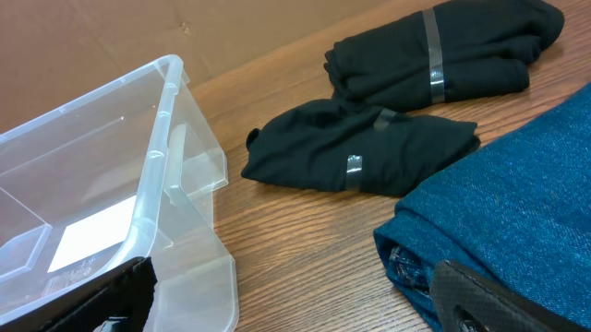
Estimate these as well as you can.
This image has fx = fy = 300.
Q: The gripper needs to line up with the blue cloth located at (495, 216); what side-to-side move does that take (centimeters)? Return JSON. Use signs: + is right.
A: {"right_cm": 10.9}
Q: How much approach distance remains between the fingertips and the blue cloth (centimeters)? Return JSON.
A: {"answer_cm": 6.4}
